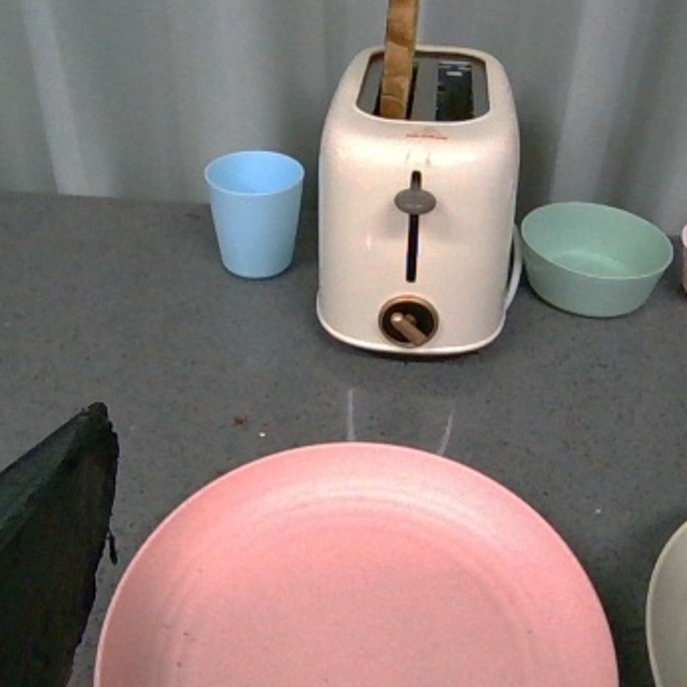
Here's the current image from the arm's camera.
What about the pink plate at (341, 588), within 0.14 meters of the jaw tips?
No.
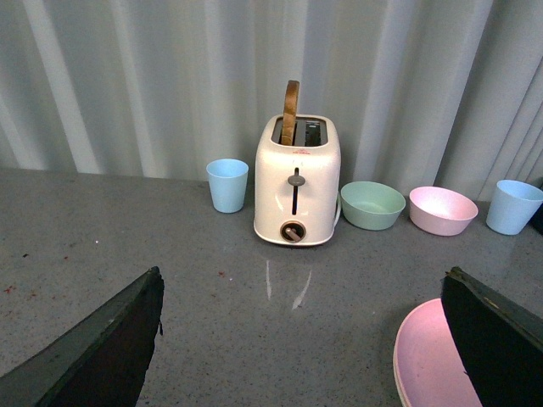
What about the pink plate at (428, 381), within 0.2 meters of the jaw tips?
No.
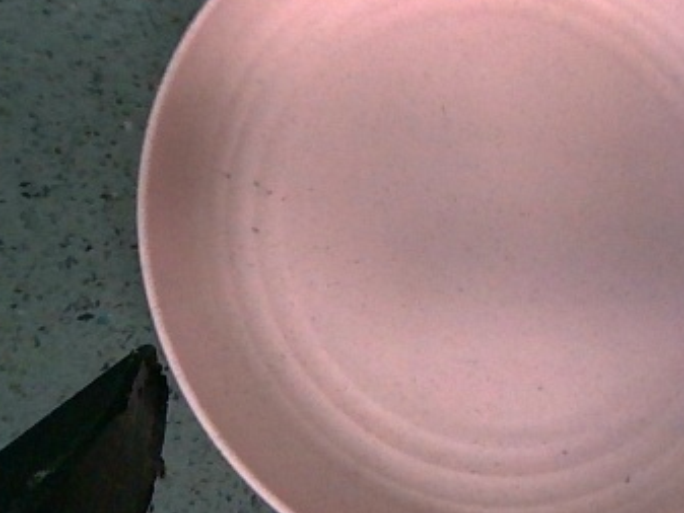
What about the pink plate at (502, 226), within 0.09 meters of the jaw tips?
No.
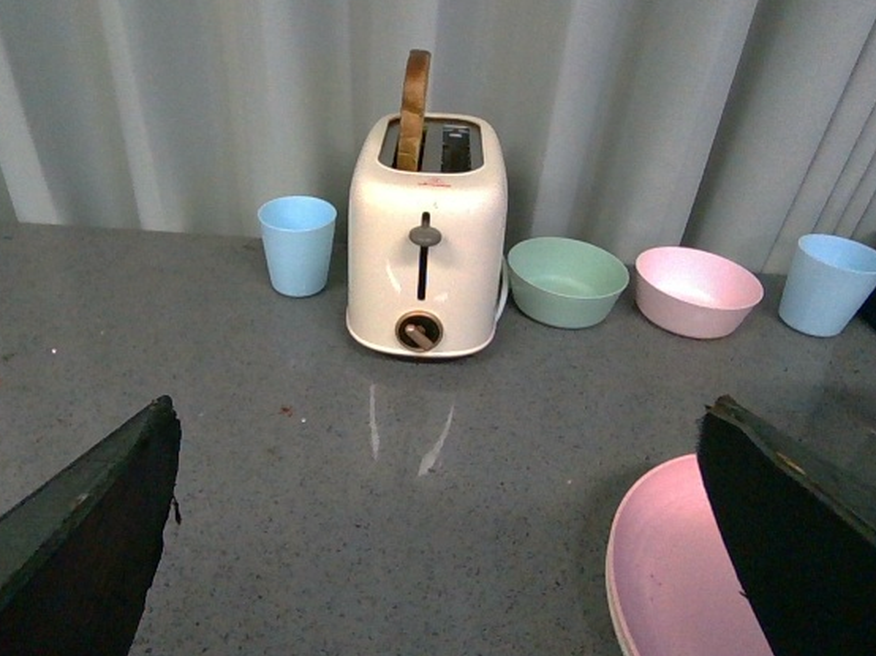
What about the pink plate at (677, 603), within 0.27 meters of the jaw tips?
No.
